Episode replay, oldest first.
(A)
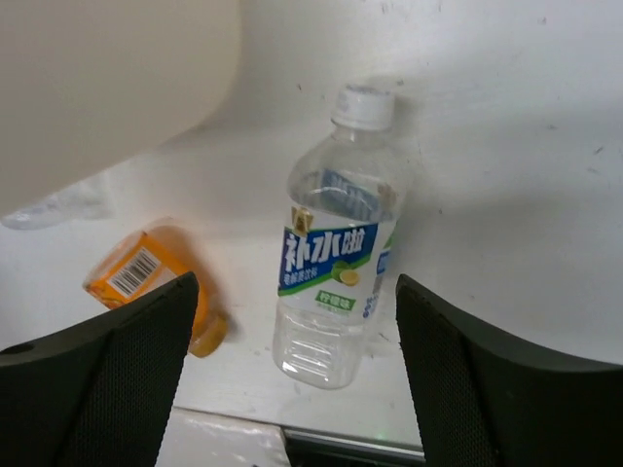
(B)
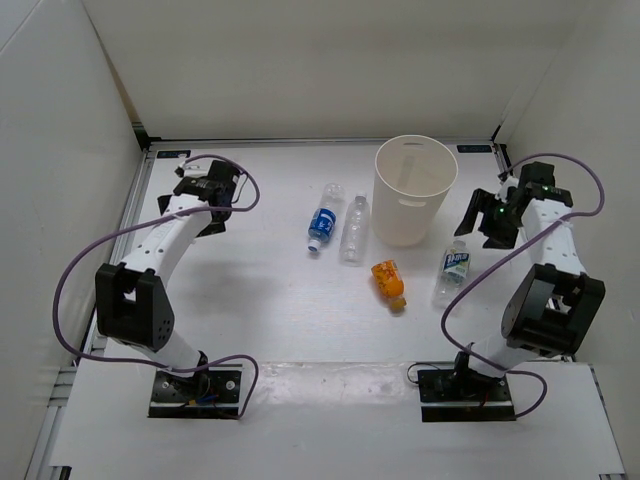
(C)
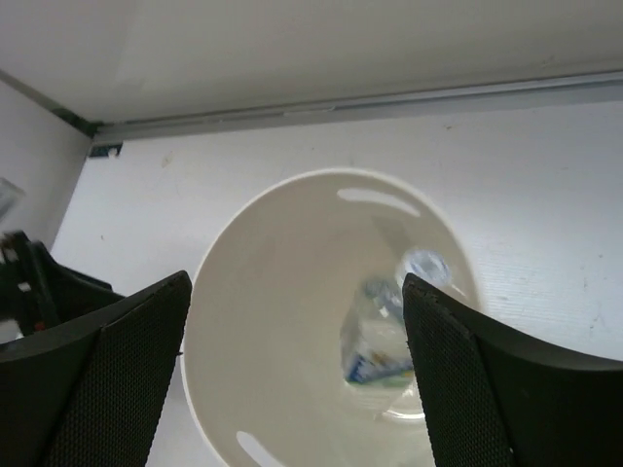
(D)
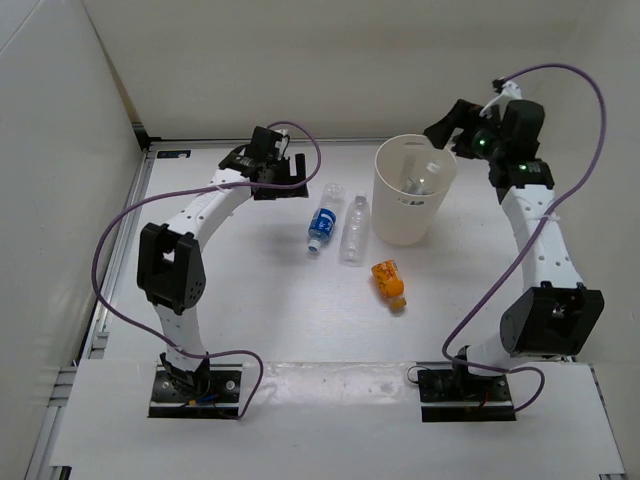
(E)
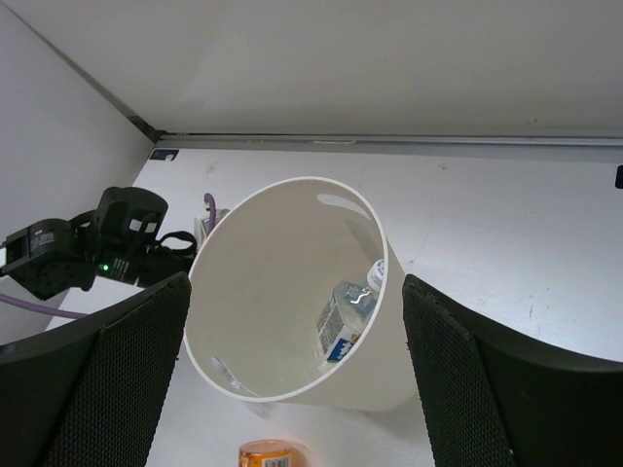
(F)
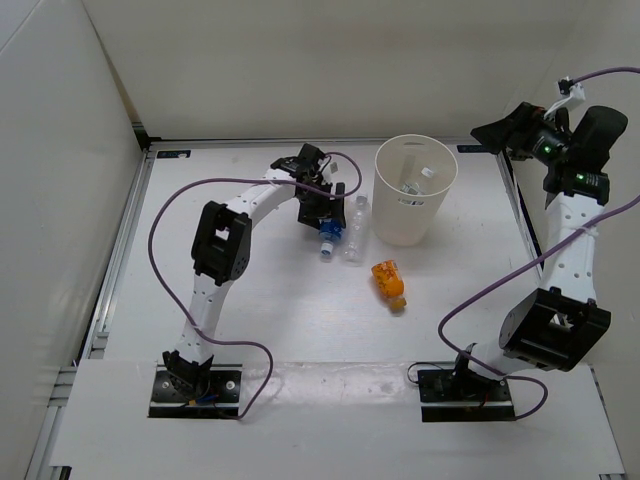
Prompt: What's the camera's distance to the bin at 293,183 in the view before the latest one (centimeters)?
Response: The depth is 35.2 cm.

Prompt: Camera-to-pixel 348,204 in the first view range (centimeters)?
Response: 19.4 cm or so.

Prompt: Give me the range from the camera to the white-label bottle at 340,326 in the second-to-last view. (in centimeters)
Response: Maybe 37.7 cm.

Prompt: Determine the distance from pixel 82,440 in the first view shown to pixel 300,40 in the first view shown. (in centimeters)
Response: Close to 22.1 cm.

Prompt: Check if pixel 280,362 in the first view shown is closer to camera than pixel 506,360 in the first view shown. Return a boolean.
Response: False

